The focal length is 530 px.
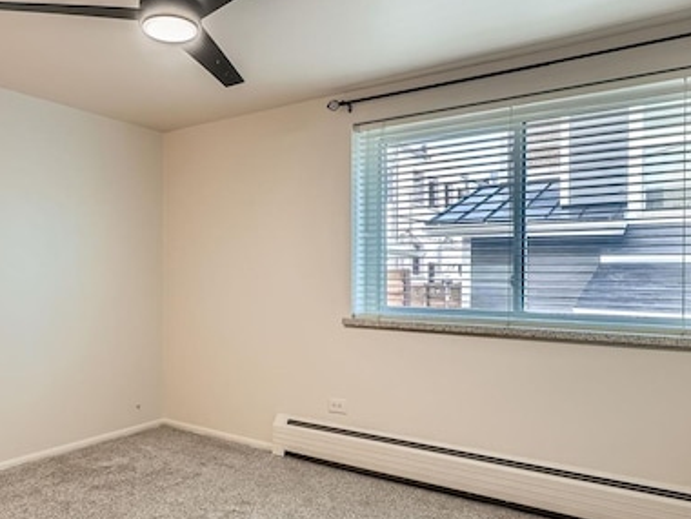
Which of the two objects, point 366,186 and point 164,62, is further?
point 366,186

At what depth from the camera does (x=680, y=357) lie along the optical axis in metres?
2.75

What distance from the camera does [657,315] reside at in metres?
2.85

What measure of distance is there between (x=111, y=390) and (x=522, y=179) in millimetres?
3199

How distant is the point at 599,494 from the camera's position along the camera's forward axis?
2780 millimetres

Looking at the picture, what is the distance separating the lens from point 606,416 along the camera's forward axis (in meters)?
2.88

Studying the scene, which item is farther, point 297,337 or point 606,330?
point 297,337

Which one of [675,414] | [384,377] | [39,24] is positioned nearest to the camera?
[39,24]

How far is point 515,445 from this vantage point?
3.07 m

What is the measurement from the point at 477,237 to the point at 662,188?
2.90ft

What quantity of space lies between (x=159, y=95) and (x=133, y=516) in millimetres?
2567

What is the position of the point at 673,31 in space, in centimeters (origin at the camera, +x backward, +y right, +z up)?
(-283, 150, 106)

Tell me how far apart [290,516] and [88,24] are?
2.62 meters

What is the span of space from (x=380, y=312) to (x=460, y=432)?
2.82 feet

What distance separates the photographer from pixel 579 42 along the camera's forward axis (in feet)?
9.79

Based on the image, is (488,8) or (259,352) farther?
(259,352)

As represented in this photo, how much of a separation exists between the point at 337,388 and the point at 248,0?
2395mm

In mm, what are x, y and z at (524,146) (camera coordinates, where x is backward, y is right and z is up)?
(-3159, 955, 616)

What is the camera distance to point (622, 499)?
2735 millimetres

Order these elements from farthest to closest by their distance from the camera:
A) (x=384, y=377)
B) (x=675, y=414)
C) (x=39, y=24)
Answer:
(x=384, y=377)
(x=675, y=414)
(x=39, y=24)

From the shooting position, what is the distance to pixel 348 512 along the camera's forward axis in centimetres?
279

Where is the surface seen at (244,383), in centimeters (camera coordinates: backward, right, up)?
(-392, -78, -94)

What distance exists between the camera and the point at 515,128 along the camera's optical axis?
10.4 ft
